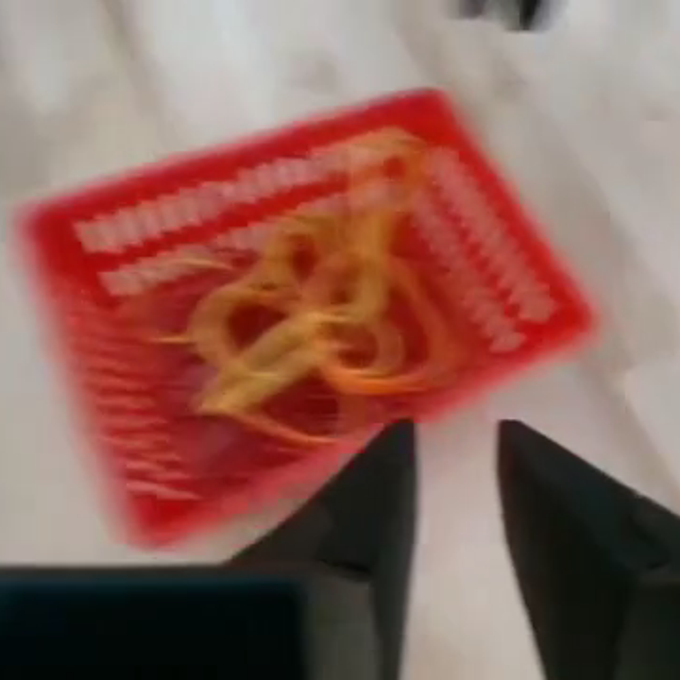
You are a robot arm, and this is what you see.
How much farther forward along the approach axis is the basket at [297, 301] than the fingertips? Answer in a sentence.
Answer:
In the gripper's forward direction, the gap from the tips to the basket at [297, 301] measures 0.134 meters.
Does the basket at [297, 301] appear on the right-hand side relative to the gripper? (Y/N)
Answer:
N
